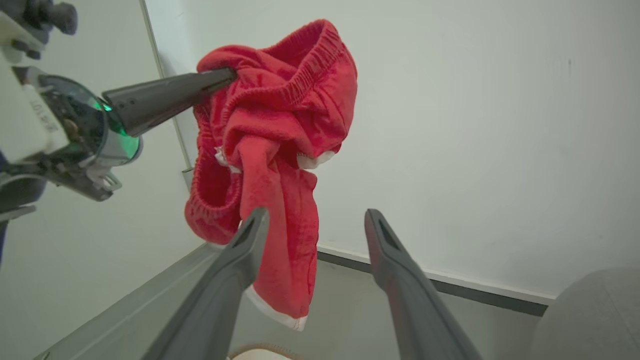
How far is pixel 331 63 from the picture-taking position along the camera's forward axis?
6.28 inches

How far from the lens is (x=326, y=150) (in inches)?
6.98

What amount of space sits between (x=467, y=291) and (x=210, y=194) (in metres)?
0.75

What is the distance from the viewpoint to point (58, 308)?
56.8 centimetres

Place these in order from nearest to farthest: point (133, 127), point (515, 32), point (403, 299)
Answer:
point (403, 299) < point (133, 127) < point (515, 32)

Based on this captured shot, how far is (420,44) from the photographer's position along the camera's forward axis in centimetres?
49.4

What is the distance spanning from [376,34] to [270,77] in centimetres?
49.1

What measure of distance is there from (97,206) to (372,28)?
0.81m

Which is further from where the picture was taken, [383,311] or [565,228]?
[383,311]

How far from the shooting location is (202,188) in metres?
0.16

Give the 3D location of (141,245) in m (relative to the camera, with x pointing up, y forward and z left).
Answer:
(-0.139, 0.733, 0.542)

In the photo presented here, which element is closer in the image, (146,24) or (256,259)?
(256,259)

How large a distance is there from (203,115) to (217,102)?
15 millimetres

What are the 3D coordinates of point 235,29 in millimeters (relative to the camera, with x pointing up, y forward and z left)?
(494, 692, 241)

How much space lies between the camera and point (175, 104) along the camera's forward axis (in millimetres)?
157

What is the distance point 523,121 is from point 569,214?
0.22 meters

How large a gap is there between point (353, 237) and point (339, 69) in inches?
26.36

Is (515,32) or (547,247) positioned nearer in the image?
(515,32)

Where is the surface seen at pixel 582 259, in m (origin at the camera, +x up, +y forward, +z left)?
(-0.131, 0.502, -0.582)

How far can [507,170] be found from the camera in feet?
1.67

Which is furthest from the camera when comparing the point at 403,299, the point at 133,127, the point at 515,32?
the point at 515,32

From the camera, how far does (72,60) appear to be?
0.57 meters

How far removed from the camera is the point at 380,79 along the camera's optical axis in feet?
1.83
